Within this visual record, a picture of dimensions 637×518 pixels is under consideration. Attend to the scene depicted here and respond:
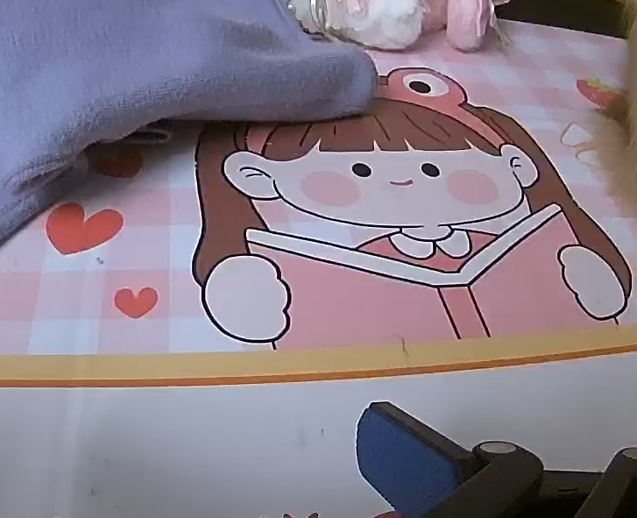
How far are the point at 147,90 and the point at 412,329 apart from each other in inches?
5.73

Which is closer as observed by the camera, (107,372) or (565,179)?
(107,372)

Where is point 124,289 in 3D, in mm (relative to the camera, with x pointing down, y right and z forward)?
(12, -75, 245)

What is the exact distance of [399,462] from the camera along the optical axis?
119 millimetres

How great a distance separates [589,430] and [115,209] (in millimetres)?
218

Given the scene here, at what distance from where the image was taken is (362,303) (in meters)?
0.257

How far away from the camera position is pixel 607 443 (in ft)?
0.733

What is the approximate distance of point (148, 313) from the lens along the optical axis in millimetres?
239

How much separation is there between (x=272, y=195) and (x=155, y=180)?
5.5 cm

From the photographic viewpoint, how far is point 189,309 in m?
0.243

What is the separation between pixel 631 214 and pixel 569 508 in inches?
11.15

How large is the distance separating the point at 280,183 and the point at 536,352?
0.139 metres

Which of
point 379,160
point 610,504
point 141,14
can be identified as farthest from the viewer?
point 379,160

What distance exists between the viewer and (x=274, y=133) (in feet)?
1.094

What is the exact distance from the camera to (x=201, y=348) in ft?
0.757

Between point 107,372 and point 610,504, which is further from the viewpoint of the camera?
point 107,372

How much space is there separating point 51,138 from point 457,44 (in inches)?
11.58

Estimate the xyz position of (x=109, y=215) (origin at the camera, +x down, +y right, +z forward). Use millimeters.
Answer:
(-19, -91, 274)

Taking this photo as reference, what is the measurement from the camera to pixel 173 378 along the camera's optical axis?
0.220 metres

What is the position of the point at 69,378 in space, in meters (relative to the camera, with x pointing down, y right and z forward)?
(0.042, -0.085, 0.212)

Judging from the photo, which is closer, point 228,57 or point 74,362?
point 74,362

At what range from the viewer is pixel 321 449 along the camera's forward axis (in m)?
0.208

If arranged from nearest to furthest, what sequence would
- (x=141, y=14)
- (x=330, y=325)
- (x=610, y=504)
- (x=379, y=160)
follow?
(x=610, y=504) → (x=330, y=325) → (x=141, y=14) → (x=379, y=160)
